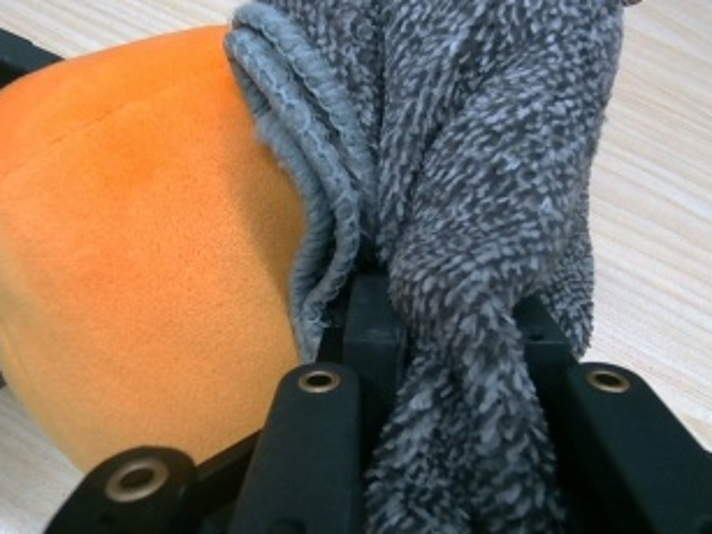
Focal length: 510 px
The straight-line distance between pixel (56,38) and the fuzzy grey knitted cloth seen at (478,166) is 251 millimetres.
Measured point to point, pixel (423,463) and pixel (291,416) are 20 millimetres apart.
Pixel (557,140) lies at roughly 81 millimetres from the camera.
